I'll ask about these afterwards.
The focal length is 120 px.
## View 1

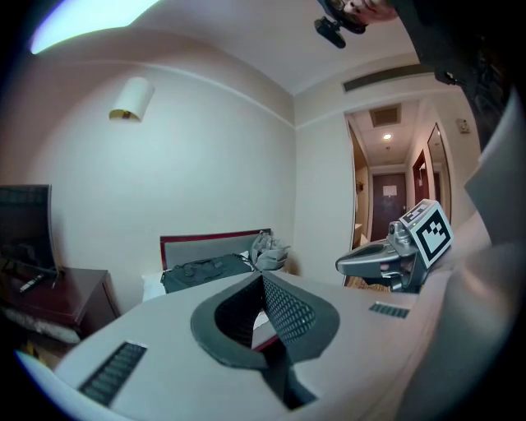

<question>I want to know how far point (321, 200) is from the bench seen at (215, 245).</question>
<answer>Somewhere around 111.2 cm.</answer>
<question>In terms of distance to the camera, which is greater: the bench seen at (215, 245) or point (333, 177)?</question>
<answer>Point (333, 177) is further.</answer>
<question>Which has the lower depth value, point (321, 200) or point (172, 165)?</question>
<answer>Point (172, 165) is nearer.</answer>
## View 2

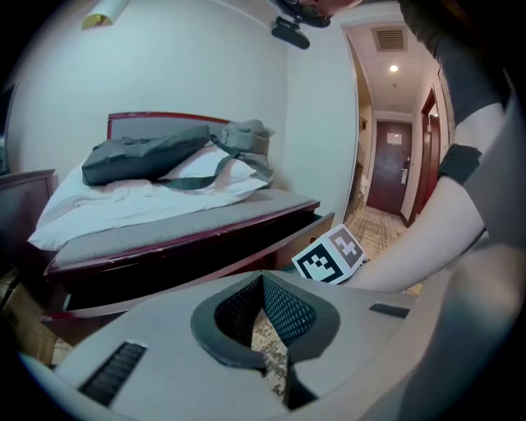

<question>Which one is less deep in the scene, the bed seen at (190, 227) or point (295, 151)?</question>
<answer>The bed seen at (190, 227) sits closer.</answer>
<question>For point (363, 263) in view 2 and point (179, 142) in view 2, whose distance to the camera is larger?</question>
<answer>The more distant is point (179, 142) in view 2.</answer>
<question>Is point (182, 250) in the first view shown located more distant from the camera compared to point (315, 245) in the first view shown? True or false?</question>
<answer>False</answer>
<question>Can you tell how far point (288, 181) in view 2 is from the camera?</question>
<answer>123.3 cm or so.</answer>
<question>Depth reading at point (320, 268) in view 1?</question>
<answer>Maybe 120.6 cm.</answer>
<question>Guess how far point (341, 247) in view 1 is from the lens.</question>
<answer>About 105.5 cm.</answer>
